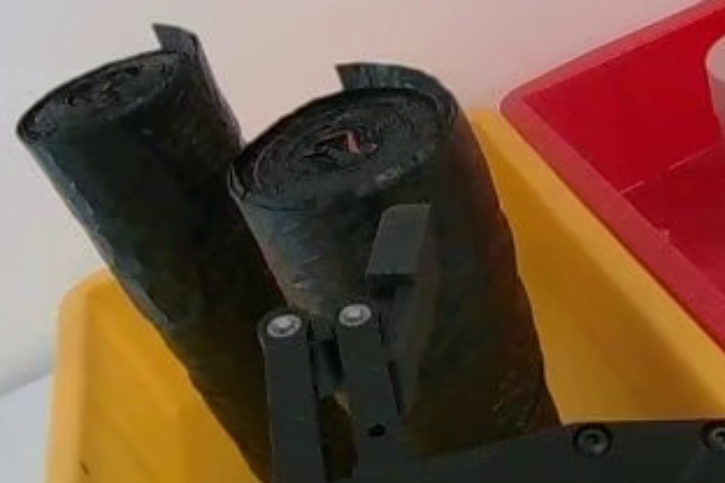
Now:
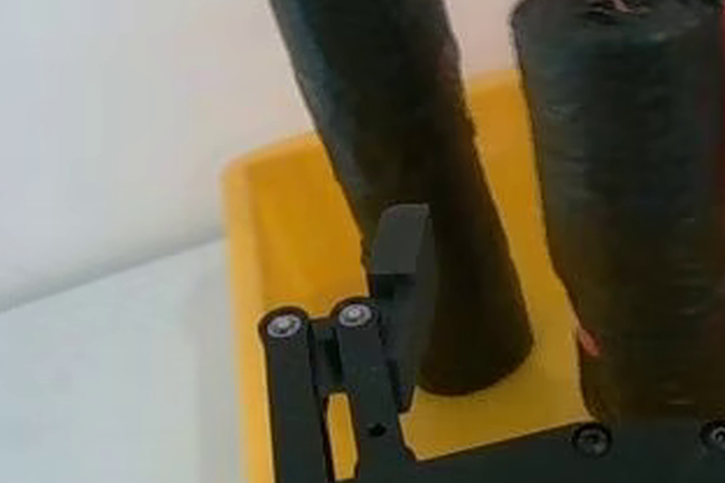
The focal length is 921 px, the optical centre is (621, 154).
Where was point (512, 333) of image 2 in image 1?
hidden
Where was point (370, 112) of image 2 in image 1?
[156, 251]
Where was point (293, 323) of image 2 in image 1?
on the gripper
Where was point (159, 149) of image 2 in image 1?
[16, 269]
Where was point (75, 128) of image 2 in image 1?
out of view
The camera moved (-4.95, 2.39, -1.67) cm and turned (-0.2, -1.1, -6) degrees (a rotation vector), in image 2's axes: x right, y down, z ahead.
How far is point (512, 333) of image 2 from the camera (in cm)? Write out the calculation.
Match in image 1: hidden, so can't triangulate
Depth ≈ 33.3 cm
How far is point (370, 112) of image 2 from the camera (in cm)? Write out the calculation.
Match in image 1: (156, 251)
Lens distortion: small
Corrected for the turn = (156, 251) rotated by (0.2, 1.1, 6) degrees = (171, 199)
Shift in x = 171 − 370 = -199 px
Pixels from centre = 171 − 621 = -450 px
Depth = (focal length × move right − pixels from centre × move ahead) / shift = (921 × (-4.95) − (-450) × (-1.67)) / (-199) = (-4558.95 − 751.5) / (-199) = -5310.45 / (-199) = 26.7 cm
